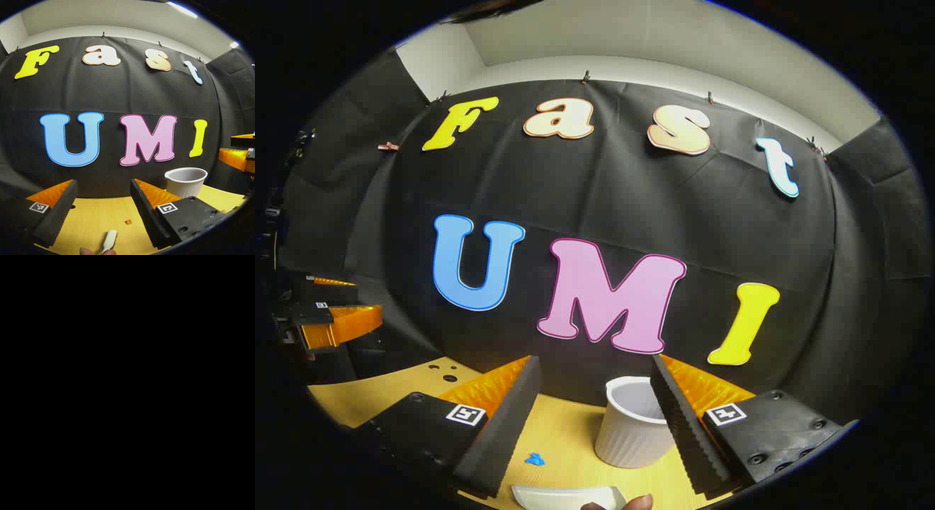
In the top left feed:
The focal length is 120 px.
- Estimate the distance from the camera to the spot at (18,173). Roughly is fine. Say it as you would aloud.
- Forty-one centimetres
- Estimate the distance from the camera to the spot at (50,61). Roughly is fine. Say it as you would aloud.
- Fifty-two centimetres
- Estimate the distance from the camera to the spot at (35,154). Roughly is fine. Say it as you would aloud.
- Forty-seven centimetres
